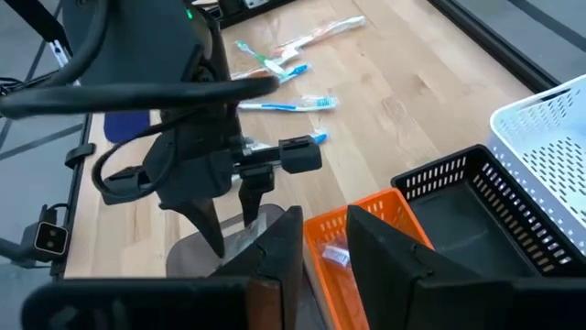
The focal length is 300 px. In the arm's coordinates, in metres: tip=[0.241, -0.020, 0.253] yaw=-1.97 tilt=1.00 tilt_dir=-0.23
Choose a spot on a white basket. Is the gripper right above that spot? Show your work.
White basket: at (537, 126)
Spot straight below the gripper: (366, 319)
Gap right in the image ≈ 0.229 m
Gap up in the image ≈ 0.190 m
Image right, in the arm's axes = (cos(yaw), sin(yaw)) = (cos(-1.97), sin(-1.97)) = (-0.389, -0.921)
Image up, in the arm's axes = (-sin(yaw), cos(yaw)) = (0.921, -0.389)
Move = gap right × image right + gap up × image up = 0.229 × (-0.389, -0.921) + 0.190 × (0.921, -0.389) = (0.086, -0.285) m
New position = tip + move = (0.241, -0.020) + (0.086, -0.285) = (0.327, -0.305) m
Distance to move = √(0.086² + (-0.285)²) = 0.298 m
Lined up (within 0.02 m)? 0.298 ≥ 0.02, so no
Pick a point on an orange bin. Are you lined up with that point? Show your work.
Orange bin: at (385, 204)
Spot straight below the gripper: (366, 319)
Gap right in the image ≈ 0.038 m
Gap up in the image ≈ 0.107 m
Image right, in the arm's axes = (cos(yaw), sin(yaw)) = (cos(-1.97), sin(-1.97)) = (-0.389, -0.921)
Image up, in the arm's axes = (-sin(yaw), cos(yaw)) = (0.921, -0.389)
Move = gap right × image right + gap up × image up = 0.038 × (-0.389, -0.921) + 0.107 × (0.921, -0.389) = (0.084, -0.077) m
New position = tip + move = (0.241, -0.020) + (0.084, -0.077) = (0.325, -0.097) m
Distance to move = √(0.084² + (-0.077)²) = 0.114 m
Lined up (within 0.02 m)? 0.114 ≥ 0.02, so no
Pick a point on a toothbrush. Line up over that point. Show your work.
Toothbrush: at (309, 104)
Spot straight below the gripper: (366, 319)
Gap right in the image ≈ -0.046 m
Gap up in the image ≈ 0.320 m
Image right, in the arm's axes = (cos(yaw), sin(yaw)) = (cos(-1.97), sin(-1.97)) = (-0.389, -0.921)
Image up, in the arm's axes = (-sin(yaw), cos(yaw)) = (0.921, -0.389)
Move = gap right × image right + gap up × image up = -0.046 × (-0.389, -0.921) + 0.320 × (0.921, -0.389) = (0.313, -0.082) m
New position = tip + move = (0.241, -0.020) + (0.313, -0.082) = (0.554, -0.102) m
Distance to move = √(0.313² + (-0.082)²) = 0.324 m
Lined up already (within 0.02 m)? 0.324 ≥ 0.02, so no
